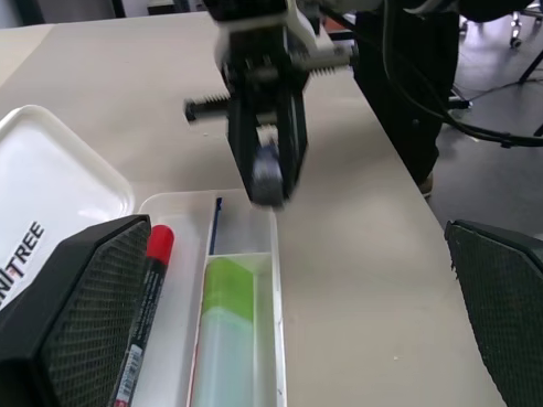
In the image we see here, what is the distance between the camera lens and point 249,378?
19.9 centimetres

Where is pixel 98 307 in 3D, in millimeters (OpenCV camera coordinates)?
(-29, 17, 72)

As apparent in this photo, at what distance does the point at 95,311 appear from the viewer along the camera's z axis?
0.235 ft

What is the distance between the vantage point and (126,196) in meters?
0.284

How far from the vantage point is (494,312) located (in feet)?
0.269

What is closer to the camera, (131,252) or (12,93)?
(131,252)

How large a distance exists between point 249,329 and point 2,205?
13.2cm

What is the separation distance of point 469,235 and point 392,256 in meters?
0.172

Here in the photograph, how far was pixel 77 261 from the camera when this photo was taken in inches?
2.79

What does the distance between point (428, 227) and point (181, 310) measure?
0.162 metres

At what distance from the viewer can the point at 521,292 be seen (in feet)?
0.243

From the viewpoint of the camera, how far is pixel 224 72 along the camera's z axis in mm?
258

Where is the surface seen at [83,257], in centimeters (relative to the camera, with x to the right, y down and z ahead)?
(-3.1, 0.9, 7.2)

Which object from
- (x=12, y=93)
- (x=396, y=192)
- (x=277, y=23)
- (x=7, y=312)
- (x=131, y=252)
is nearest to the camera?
(x=7, y=312)

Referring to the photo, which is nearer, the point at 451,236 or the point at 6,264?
the point at 451,236

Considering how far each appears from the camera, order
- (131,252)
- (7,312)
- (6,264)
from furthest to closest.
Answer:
(6,264)
(131,252)
(7,312)

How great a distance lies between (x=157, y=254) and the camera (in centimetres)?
25.8

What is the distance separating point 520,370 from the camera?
0.074m

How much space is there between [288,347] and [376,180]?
0.157m

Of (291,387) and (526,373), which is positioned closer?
(526,373)

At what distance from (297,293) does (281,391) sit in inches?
2.33

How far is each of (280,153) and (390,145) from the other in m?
0.154

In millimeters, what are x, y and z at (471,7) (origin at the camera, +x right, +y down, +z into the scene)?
(162, -159, 350)
